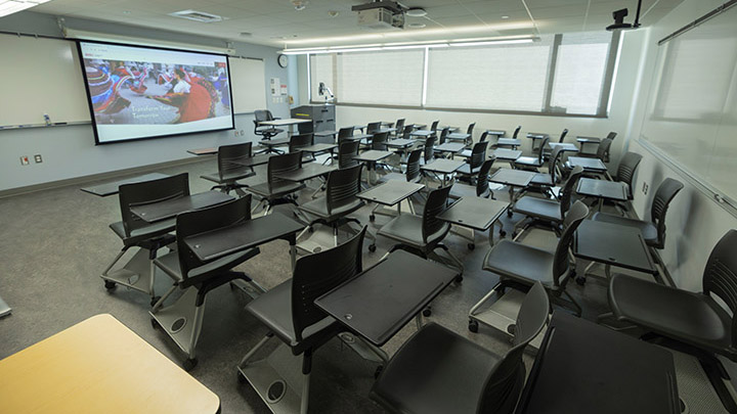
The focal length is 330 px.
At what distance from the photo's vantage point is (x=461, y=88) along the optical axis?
8.27 metres

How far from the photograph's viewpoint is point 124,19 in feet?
19.3

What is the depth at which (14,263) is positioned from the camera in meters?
3.30

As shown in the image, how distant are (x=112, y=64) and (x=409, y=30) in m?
5.71

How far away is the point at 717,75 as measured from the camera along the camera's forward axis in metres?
2.62

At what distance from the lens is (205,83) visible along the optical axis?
7.88 m

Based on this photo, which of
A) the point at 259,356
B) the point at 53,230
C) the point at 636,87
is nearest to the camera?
the point at 259,356

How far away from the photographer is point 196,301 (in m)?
2.33

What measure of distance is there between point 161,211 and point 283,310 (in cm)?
143

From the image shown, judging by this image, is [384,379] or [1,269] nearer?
[384,379]

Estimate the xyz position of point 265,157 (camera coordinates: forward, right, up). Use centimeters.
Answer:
(478, -149, 71)

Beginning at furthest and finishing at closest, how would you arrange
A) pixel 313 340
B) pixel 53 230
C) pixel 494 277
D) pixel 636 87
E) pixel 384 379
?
pixel 636 87 > pixel 53 230 > pixel 494 277 > pixel 313 340 > pixel 384 379

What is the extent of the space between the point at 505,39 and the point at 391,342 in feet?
20.3

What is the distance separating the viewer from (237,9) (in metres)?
4.94

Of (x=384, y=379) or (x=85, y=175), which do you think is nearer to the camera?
(x=384, y=379)

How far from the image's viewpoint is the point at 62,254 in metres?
3.49

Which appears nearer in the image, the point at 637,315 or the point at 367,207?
the point at 637,315

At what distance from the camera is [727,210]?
6.89 feet

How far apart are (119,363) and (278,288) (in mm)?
1011

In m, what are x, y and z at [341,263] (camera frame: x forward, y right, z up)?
(1.75, -0.14, -0.30)

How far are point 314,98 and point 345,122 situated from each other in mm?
1424

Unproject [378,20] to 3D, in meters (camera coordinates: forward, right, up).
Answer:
(4.25, 0.13, 2.40)

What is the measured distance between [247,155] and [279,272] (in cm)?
222
